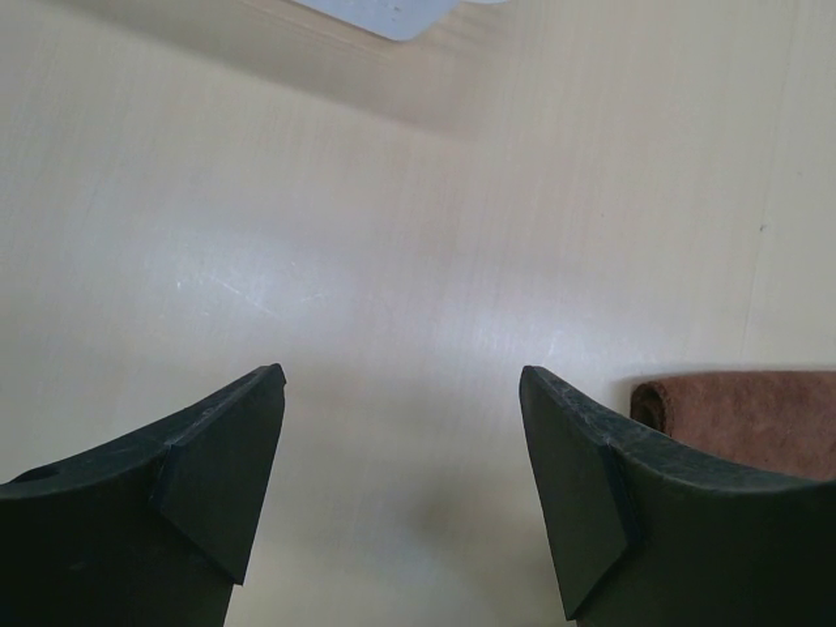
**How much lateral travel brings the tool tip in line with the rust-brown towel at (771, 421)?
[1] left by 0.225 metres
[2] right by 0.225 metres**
[2]

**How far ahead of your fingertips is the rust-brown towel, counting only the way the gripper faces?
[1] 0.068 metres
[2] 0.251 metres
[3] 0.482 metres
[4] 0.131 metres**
[1]

